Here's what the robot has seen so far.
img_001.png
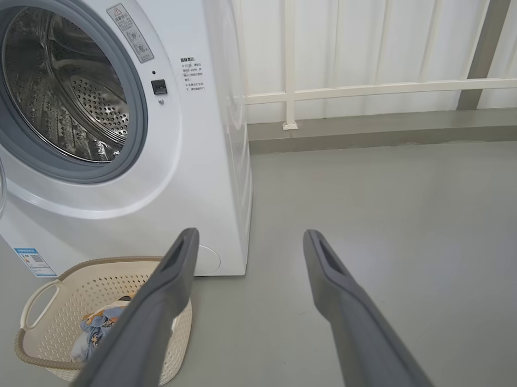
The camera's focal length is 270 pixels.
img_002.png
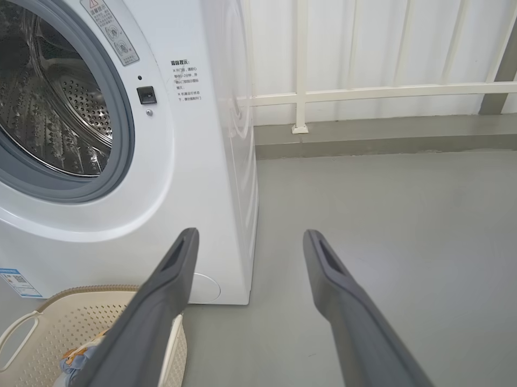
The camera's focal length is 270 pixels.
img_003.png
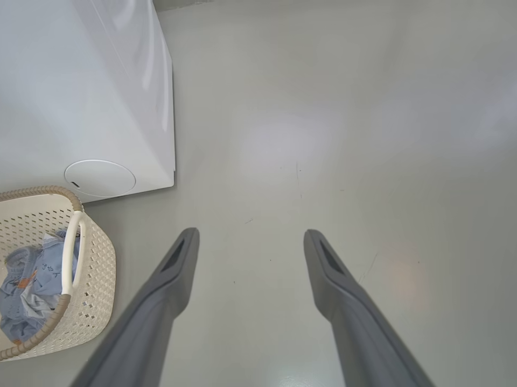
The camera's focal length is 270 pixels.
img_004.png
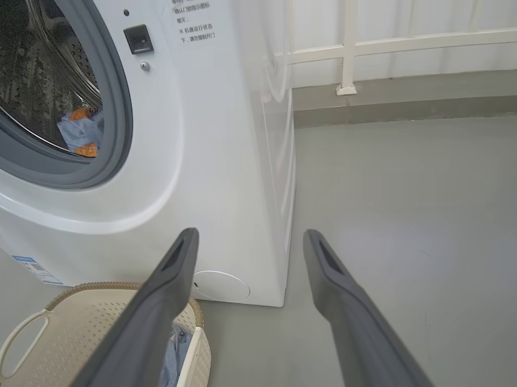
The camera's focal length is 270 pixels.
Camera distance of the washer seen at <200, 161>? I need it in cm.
27.5
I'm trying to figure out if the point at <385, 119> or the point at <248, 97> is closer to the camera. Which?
point at <248, 97>
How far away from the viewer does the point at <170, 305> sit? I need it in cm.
6.9
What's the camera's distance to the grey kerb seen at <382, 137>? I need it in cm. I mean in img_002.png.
106.9
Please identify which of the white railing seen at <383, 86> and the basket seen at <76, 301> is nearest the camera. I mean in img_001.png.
basket
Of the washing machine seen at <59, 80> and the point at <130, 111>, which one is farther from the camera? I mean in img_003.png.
point at <130, 111>
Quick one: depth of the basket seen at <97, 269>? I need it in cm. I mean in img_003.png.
34.6
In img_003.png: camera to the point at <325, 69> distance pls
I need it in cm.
63.8
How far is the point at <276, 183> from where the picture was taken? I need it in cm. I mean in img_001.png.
98.2
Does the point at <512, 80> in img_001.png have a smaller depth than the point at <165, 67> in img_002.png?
Nope
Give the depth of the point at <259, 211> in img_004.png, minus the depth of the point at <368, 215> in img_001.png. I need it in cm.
-48.1
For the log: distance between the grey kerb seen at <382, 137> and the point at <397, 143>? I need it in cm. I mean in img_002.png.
6.1
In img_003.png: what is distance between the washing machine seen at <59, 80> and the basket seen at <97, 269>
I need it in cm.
23.7
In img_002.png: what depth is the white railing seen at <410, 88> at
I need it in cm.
105.8
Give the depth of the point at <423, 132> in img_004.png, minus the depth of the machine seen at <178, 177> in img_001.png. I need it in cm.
38.4
